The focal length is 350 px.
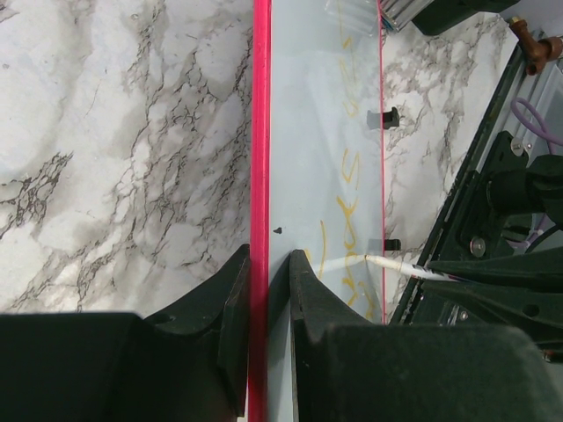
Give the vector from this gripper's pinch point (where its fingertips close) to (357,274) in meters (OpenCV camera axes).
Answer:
(0.064, 0.028, 0.122)

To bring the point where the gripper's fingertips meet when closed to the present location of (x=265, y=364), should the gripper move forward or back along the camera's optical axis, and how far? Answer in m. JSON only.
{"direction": "back", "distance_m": 0.033}

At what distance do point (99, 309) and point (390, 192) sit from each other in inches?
13.29

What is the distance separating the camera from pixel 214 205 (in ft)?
1.102

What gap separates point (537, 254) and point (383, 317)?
19.1 centimetres

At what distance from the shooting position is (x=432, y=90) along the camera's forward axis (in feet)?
1.541

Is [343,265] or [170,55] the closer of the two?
[343,265]

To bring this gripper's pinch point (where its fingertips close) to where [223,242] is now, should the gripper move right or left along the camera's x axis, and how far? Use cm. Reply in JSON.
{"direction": "left", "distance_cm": 5.3}

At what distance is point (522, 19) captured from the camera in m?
0.555

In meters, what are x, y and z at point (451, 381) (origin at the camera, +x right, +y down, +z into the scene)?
(0.015, 0.015, 0.031)

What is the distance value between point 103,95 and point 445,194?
0.422 metres

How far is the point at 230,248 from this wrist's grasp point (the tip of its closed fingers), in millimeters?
197

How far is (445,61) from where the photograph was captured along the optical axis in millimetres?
484

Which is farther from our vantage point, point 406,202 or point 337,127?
point 406,202

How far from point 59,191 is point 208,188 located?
12.4 centimetres

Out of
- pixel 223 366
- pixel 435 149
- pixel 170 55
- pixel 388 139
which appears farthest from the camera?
pixel 435 149

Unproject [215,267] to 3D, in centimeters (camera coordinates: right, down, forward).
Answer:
(-6.5, 5.1, 33.3)

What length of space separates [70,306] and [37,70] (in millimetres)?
196

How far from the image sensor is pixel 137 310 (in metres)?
0.302

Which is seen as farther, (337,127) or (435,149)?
(435,149)

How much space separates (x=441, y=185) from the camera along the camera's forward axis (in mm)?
465

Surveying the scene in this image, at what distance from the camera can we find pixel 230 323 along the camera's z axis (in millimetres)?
76

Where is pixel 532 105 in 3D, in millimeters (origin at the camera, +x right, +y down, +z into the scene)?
(410, -180, 561)

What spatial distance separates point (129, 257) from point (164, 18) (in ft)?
0.744

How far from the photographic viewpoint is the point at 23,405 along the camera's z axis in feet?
0.097

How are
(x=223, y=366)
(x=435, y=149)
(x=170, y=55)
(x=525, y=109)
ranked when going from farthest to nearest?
(x=525, y=109) → (x=435, y=149) → (x=170, y=55) → (x=223, y=366)

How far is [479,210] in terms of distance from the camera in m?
0.481
